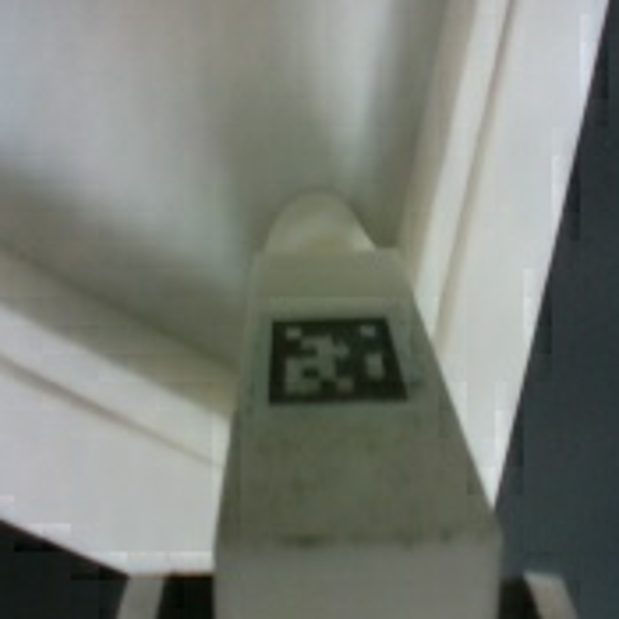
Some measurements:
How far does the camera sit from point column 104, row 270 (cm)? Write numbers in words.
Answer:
Sixteen centimetres.
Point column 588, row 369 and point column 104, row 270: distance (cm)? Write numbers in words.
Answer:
Fourteen centimetres.
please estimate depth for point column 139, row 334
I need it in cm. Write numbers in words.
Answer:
Fifteen centimetres.
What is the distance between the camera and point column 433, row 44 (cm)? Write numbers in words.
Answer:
Fifteen centimetres.
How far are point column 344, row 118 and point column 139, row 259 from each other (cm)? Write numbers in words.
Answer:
Six centimetres.
